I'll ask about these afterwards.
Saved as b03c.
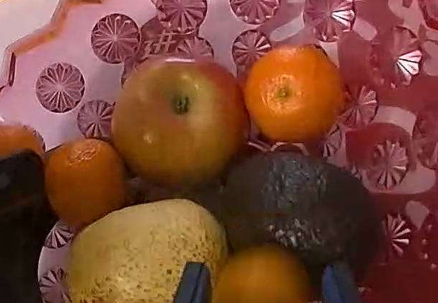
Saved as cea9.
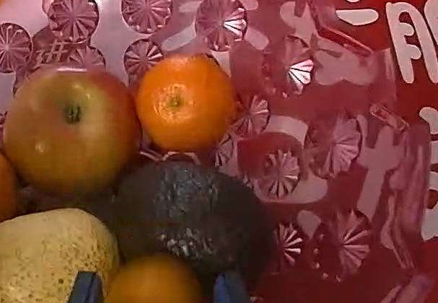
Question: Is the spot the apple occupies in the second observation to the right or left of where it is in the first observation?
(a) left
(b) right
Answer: (a)

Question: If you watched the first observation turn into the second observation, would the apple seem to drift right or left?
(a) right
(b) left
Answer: (b)

